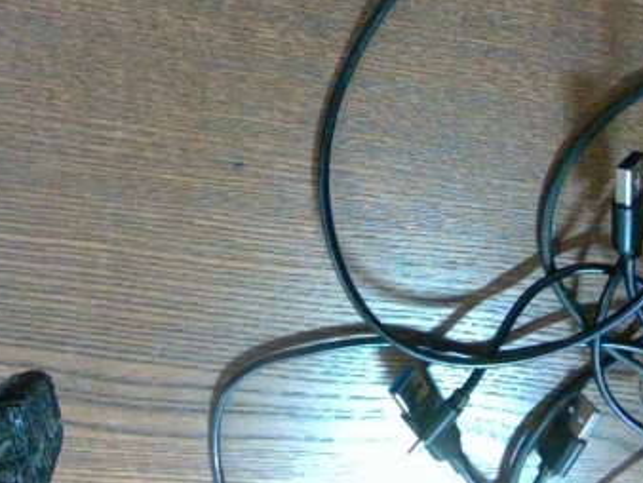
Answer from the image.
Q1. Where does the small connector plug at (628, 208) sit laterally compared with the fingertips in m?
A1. 0.084 to the right

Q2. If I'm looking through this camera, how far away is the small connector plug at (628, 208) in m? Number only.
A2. 0.194

